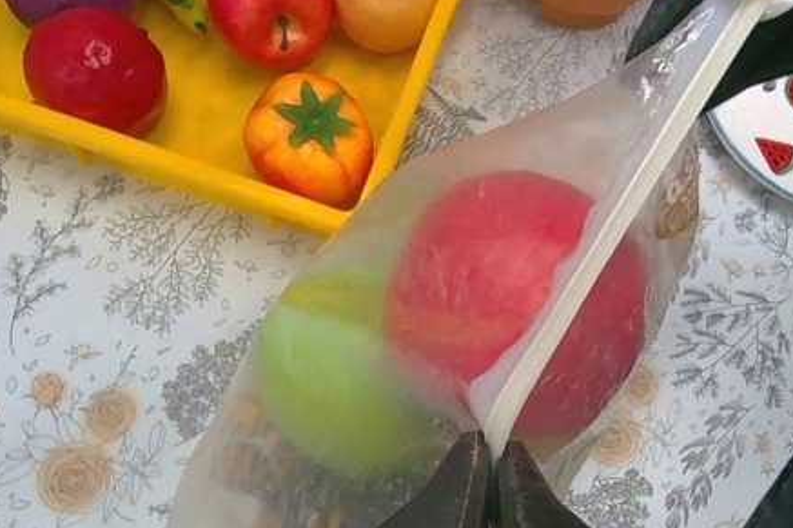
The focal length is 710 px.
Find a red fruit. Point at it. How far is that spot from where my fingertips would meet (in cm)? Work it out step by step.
Where the fingertips would meet: pixel (492, 452), depth ≈ 14.9 cm
Red fruit: pixel (91, 68), depth ≈ 39.9 cm
Ahead = object depth − fingertip depth = 39.9 − 14.9 = 25.0 cm
Right of the fingertips ≈ -23.0 cm
Down from the fingertips ≈ -18.7 cm
Distance = √(ahead² + right² + down²) = √(25.0² + (-23.0)² + (-18.7)²) = 38.8 cm
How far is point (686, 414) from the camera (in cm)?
48.7
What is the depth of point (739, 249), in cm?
52.7
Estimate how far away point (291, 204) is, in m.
0.406
